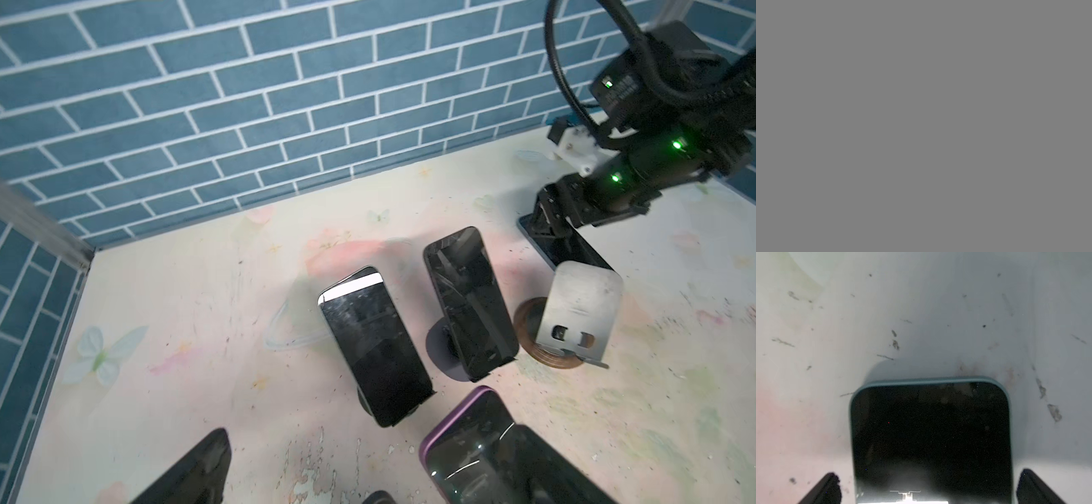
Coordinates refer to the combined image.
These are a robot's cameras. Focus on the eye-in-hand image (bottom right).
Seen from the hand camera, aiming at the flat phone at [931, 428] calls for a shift up.
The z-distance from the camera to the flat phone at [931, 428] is 10 cm.
